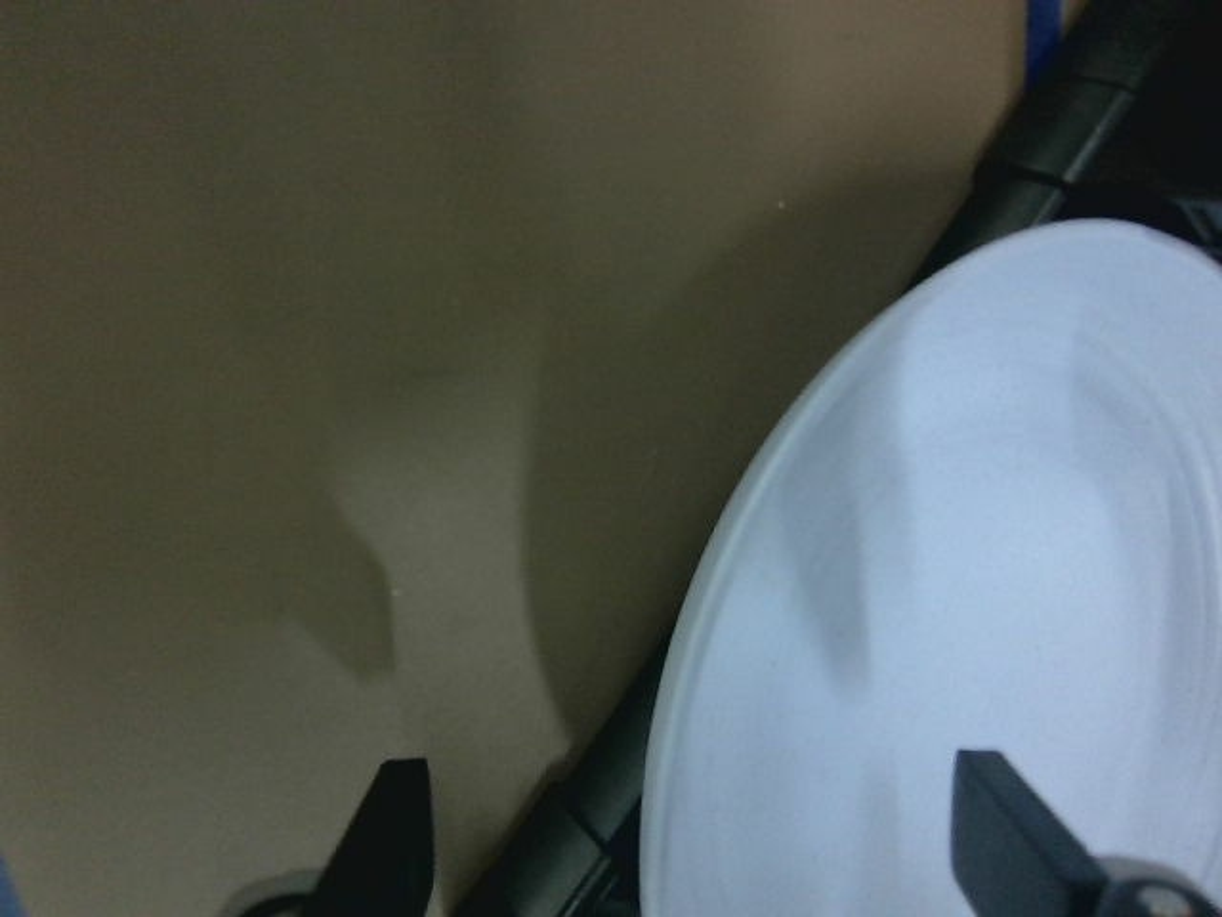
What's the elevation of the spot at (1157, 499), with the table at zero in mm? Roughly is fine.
49
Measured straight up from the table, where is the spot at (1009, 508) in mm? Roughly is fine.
47
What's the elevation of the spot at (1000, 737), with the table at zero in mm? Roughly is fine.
49
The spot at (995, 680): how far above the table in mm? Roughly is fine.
48
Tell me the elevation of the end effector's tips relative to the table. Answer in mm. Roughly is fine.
65
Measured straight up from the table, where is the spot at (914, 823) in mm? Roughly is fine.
50
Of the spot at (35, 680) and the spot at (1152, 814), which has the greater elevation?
spot at (1152, 814)
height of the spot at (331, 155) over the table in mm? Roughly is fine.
0
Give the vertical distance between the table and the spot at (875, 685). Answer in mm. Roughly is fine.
48
